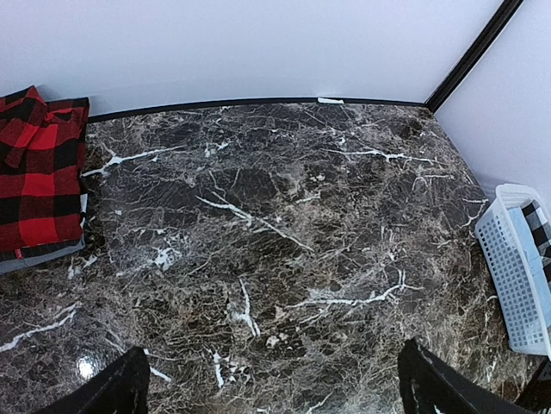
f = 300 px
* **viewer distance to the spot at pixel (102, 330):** 0.270 meters
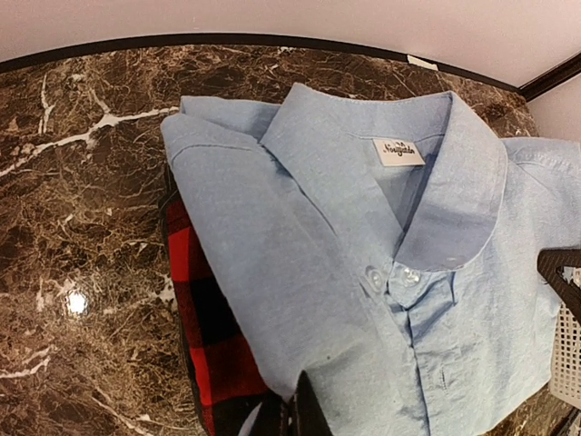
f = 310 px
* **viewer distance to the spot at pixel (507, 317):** 0.148 meters
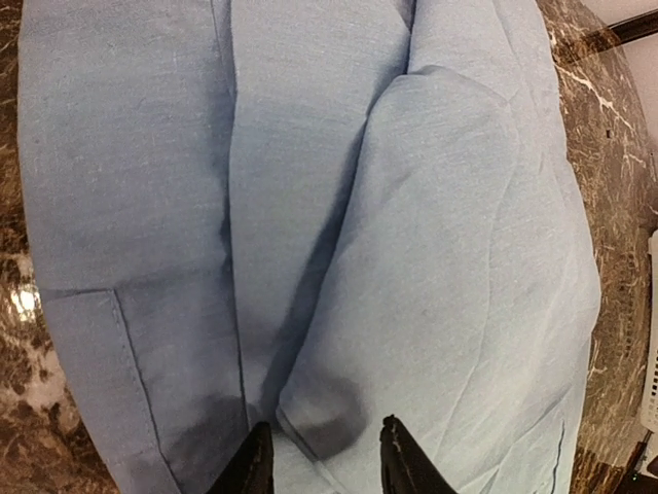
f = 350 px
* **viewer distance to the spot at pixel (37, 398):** 0.073 meters
